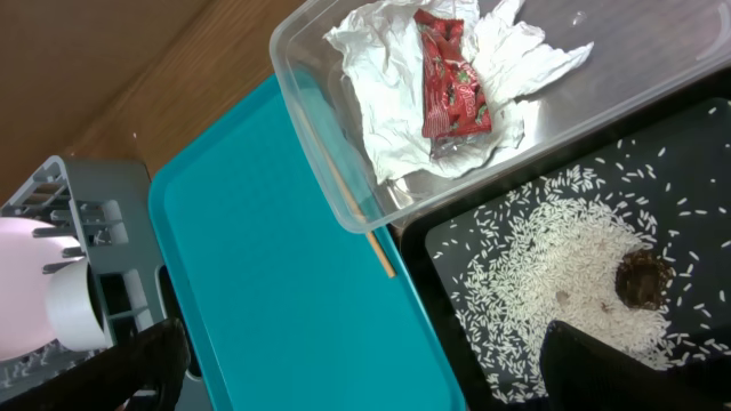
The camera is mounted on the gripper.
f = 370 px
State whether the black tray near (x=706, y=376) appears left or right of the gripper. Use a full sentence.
Compared with the jaws, the black tray near (x=706, y=376) is off to the right.
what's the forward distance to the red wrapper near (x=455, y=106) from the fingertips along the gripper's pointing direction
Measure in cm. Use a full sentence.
The forward offset of the red wrapper near (x=455, y=106) from the gripper's fingertips along the gripper's pointing direction is 22.3 cm.
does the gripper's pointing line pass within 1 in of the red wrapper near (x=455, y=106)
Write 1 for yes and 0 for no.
0
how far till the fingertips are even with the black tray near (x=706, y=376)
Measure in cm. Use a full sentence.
For the fingertips to be even with the black tray near (x=706, y=376), the arm must advance 11.4 cm.
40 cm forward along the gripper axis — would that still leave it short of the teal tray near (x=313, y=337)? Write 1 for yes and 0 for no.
0
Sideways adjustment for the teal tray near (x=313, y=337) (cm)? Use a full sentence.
The sideways correction needed to align the end effector with the teal tray near (x=313, y=337) is 5.4 cm left.
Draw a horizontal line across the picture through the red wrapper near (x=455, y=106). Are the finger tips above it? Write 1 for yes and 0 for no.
0.
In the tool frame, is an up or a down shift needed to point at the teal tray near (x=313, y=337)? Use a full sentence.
For pointing at the teal tray near (x=313, y=337), the required vertical shift in the tool frame is down.
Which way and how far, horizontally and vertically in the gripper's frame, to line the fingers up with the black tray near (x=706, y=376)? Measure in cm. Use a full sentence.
In the gripper's frame, pointing the fingers straight at the black tray near (x=706, y=376) calls for a shift of 24.0 cm right and 14.5 cm down.
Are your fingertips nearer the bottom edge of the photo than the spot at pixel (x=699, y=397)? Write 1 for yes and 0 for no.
0.
